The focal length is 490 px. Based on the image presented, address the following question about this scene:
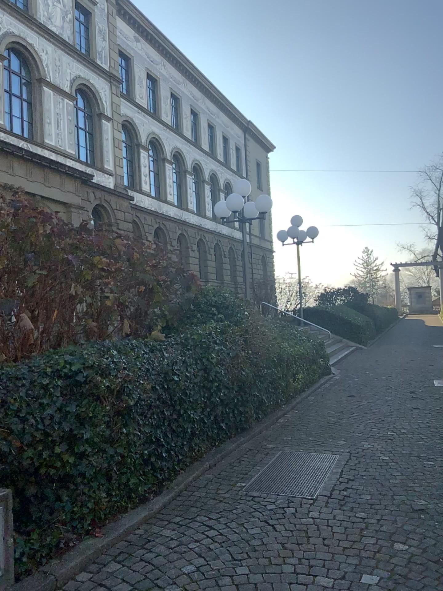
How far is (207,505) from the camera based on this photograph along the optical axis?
405 cm

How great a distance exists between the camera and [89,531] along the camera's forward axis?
3.50m

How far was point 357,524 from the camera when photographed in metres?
3.66

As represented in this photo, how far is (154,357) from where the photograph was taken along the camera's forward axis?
188 inches

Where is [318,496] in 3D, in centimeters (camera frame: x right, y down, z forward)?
(83, 175, 417)

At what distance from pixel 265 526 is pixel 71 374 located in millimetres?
1850

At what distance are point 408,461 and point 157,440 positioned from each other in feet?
8.22

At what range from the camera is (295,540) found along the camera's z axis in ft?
11.3

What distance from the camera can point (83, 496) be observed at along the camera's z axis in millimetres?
3527

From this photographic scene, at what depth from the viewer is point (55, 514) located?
3.36 meters

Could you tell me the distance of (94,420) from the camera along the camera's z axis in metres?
3.71

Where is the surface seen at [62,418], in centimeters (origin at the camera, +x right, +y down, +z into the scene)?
(-112, 91, 349)

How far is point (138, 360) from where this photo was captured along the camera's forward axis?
14.6 ft

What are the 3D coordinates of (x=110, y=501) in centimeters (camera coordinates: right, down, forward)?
(-83, 160, 372)
